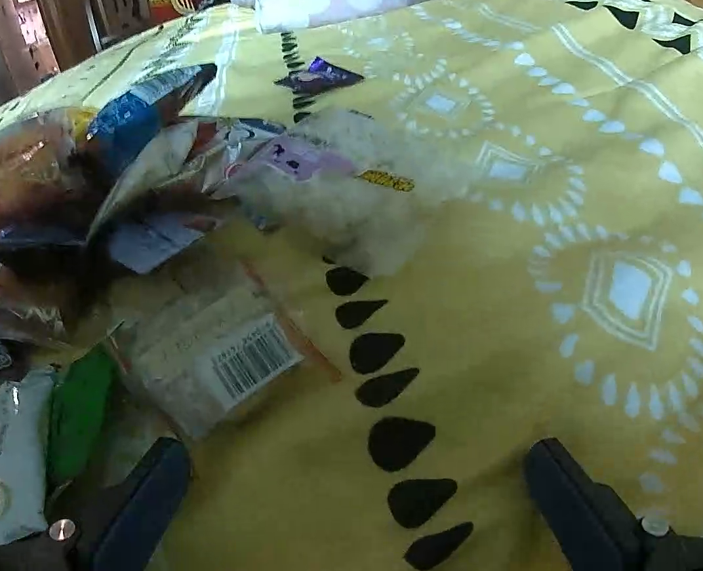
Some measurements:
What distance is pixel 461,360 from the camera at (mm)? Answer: Looks like 115 mm.
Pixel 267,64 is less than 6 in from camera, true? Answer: no
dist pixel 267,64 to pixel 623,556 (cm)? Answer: About 47.7 cm apart.
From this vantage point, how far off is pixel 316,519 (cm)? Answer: Roughly 8.8 cm.
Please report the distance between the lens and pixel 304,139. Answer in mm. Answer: Its depth is about 181 mm.
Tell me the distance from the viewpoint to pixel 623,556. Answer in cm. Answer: Maybe 4.8 cm.
